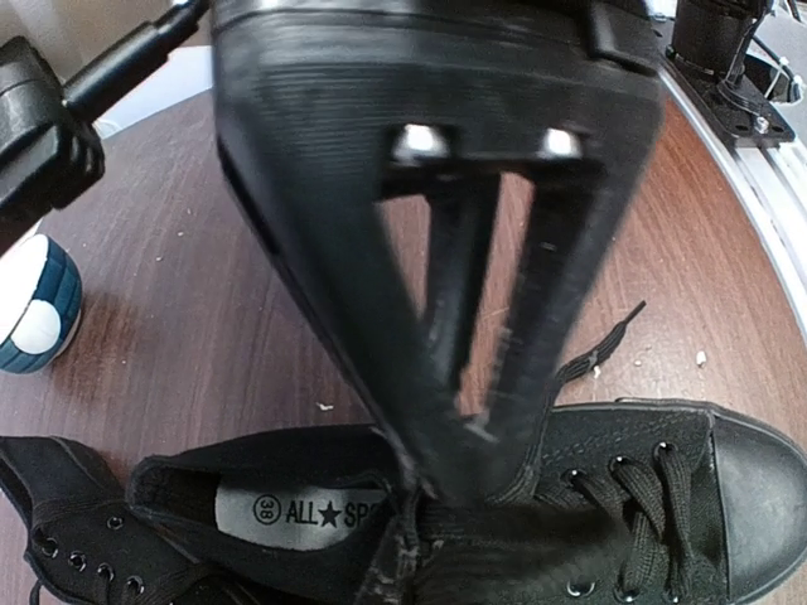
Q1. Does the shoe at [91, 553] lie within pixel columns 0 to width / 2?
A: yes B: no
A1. A

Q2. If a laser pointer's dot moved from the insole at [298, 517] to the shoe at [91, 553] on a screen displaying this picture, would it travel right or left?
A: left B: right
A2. A

